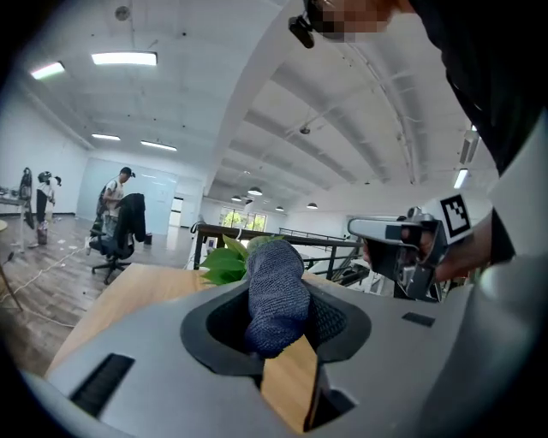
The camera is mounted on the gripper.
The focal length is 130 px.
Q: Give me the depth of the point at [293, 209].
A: about 6.63m
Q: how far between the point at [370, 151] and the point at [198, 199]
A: about 6.39m
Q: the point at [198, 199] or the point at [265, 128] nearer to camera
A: the point at [265, 128]
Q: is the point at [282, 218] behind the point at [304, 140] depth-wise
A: yes
